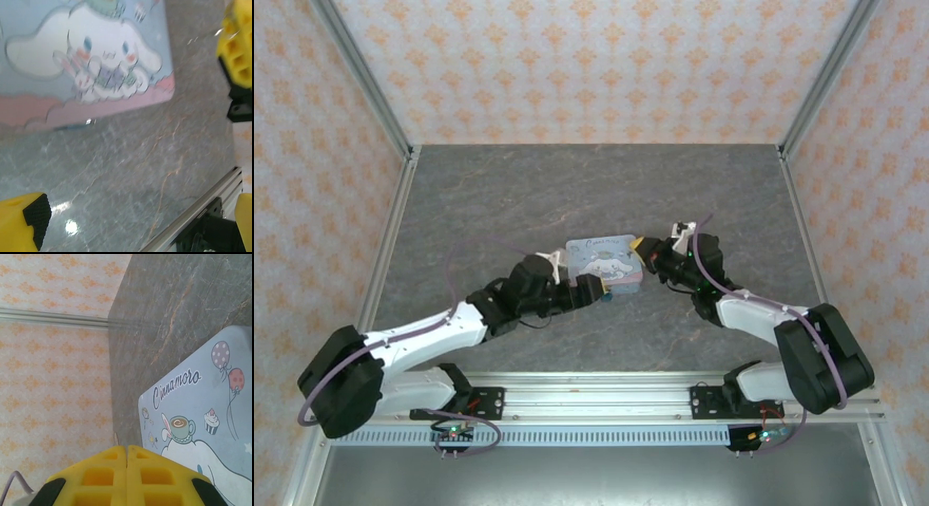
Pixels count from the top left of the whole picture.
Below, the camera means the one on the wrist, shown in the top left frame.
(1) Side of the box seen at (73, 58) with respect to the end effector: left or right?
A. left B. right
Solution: A
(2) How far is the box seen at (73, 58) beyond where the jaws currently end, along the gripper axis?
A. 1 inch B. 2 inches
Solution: B
